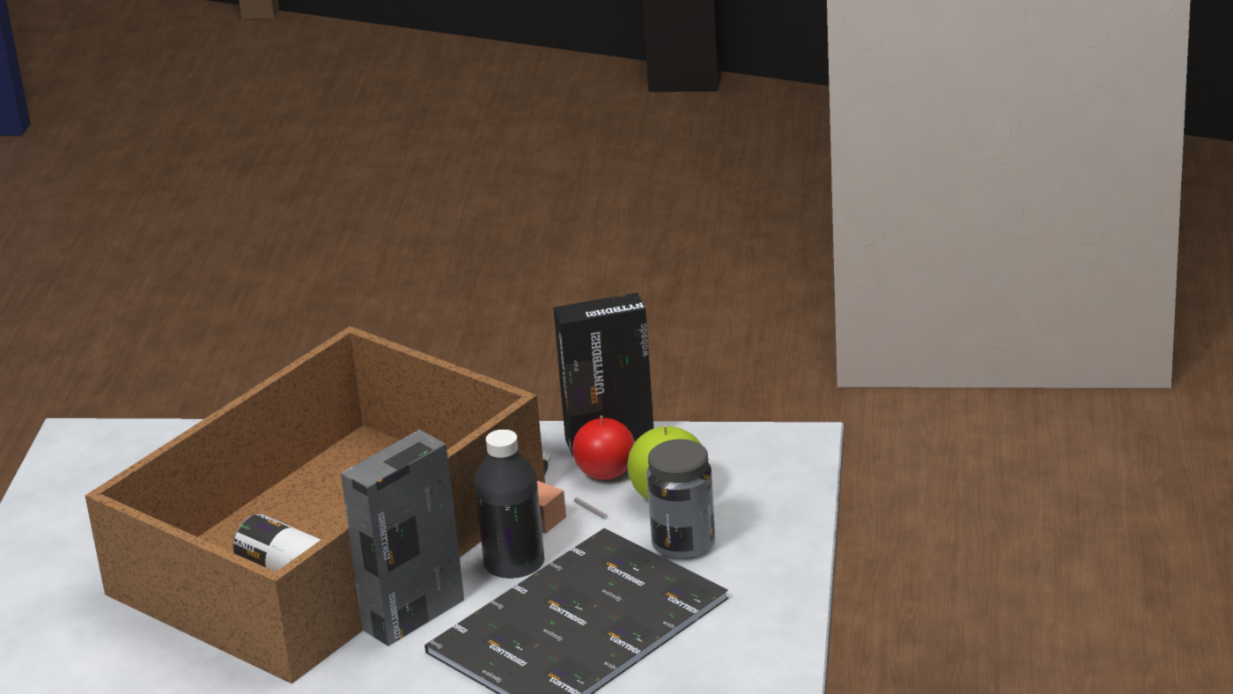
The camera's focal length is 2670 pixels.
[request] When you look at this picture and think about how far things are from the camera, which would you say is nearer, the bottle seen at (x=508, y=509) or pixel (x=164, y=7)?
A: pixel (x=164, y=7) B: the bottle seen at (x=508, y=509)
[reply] B
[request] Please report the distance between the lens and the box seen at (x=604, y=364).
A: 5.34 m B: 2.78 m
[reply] B
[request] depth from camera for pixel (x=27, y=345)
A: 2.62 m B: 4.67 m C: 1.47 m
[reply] B
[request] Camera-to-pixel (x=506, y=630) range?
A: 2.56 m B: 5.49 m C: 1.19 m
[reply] A
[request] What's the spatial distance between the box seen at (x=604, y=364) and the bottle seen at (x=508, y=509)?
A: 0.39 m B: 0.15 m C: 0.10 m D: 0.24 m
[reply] D
